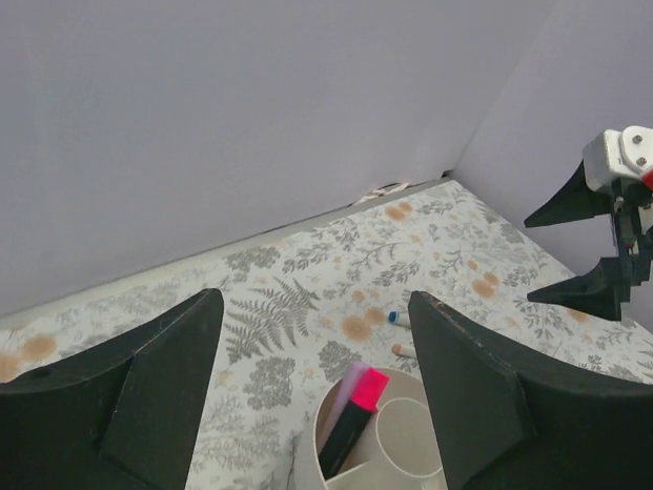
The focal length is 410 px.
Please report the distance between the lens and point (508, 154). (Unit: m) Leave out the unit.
0.874
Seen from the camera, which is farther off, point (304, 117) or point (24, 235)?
point (304, 117)
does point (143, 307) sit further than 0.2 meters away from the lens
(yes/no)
yes
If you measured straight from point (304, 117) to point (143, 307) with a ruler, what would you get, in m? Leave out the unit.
0.309
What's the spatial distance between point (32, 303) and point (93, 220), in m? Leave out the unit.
0.117
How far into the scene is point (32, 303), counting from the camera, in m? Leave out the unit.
0.438
